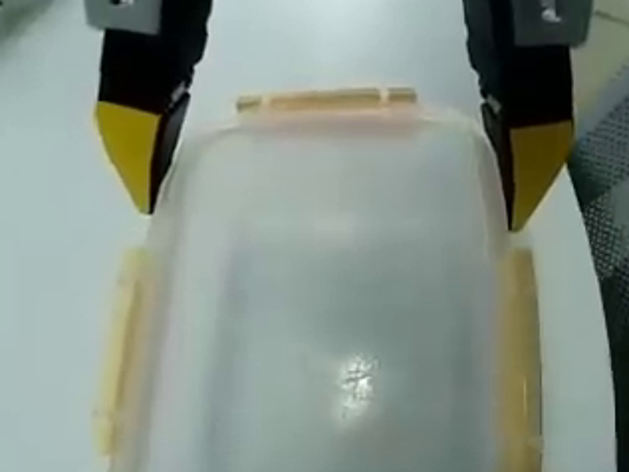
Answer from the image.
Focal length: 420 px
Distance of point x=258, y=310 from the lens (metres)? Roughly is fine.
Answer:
0.17
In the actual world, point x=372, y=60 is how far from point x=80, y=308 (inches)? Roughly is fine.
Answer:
9
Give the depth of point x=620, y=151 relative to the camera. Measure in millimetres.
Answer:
180
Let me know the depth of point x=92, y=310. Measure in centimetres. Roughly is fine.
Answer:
20
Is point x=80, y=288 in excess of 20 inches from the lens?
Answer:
nope
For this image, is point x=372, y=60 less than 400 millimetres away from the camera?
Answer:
yep
